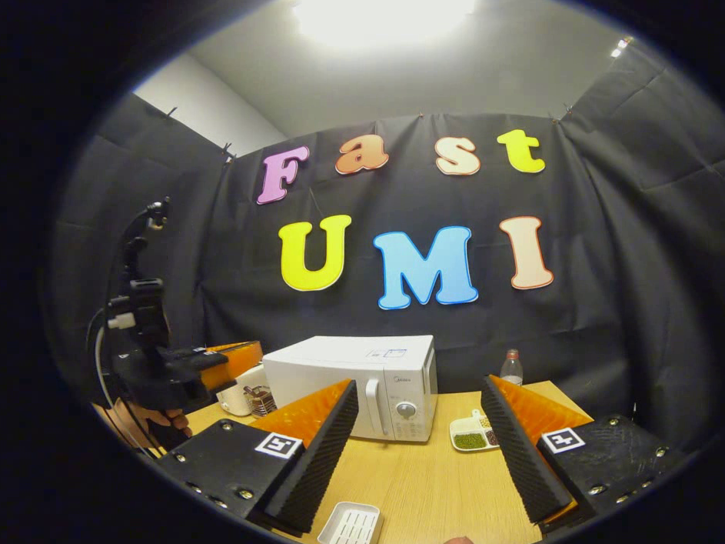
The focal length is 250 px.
the point at column 532, row 385 distance from lens (centimetres) = 61.4
the point at column 380, row 201 camera range (centimetres) = 89.3
camera depth of the point at column 241, row 294 (centimetres) = 100.9
